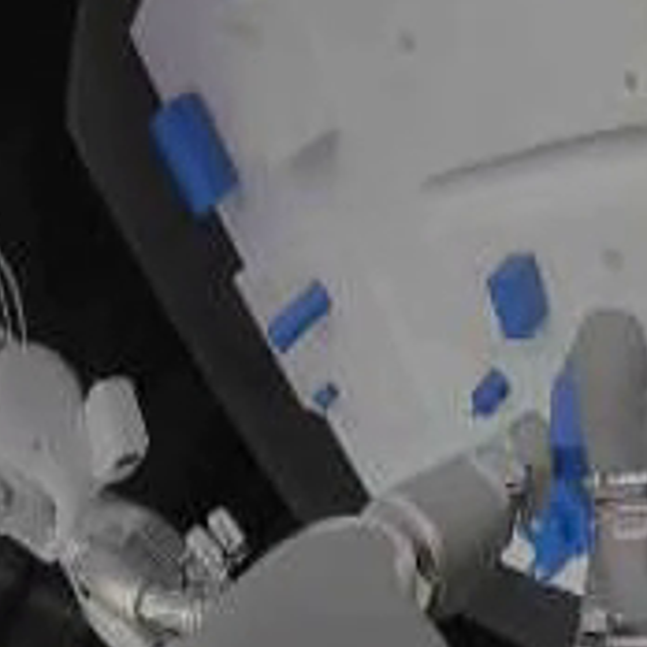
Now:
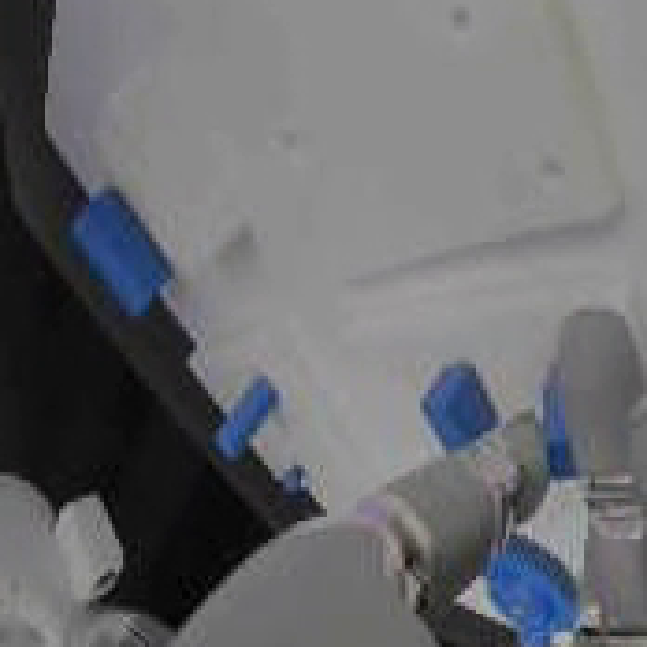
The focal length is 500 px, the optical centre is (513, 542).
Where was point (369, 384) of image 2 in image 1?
[427, 287]
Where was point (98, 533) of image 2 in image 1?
[126, 413]
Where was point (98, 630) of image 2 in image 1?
[108, 518]
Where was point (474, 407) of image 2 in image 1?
[529, 296]
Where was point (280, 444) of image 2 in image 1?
[320, 354]
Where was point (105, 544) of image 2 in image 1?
[132, 425]
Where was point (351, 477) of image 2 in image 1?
[389, 394]
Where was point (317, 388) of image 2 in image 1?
[372, 293]
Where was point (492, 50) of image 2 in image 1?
out of view
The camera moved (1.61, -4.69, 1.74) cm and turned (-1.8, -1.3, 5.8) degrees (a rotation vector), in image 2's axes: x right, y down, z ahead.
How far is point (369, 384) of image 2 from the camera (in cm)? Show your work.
Match in image 1: (427, 287)
Lens distortion: too large to triangulate
Depth by eye: about 21.0 cm
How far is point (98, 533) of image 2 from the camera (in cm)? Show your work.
Match in image 1: (126, 413)
Lens distortion: too large to triangulate
Depth by eye: about 27.0 cm
